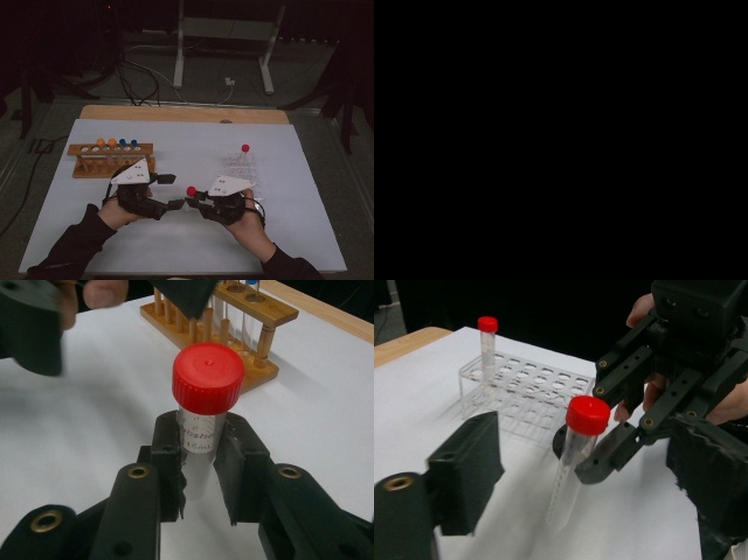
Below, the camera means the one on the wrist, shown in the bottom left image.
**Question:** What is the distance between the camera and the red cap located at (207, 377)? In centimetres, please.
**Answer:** 6.3 cm

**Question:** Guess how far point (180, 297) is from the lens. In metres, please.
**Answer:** 0.119 m

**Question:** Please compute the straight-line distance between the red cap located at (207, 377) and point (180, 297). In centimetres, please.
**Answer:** 7.3 cm

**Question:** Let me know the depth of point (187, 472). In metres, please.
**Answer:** 0.105 m

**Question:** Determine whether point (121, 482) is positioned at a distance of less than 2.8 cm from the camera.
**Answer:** No

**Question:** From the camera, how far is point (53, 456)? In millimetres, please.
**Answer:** 237 mm

